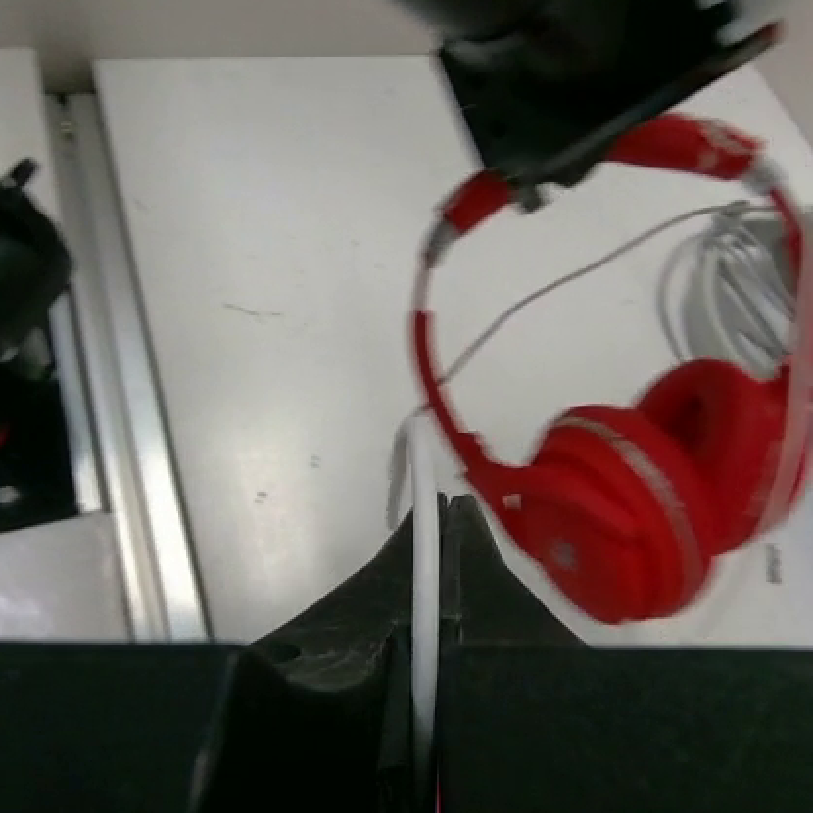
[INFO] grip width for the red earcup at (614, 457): 80 millimetres
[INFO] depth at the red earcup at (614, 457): 276 millimetres
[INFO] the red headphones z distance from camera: 269 millimetres
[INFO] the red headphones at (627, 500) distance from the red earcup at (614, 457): 16 millimetres
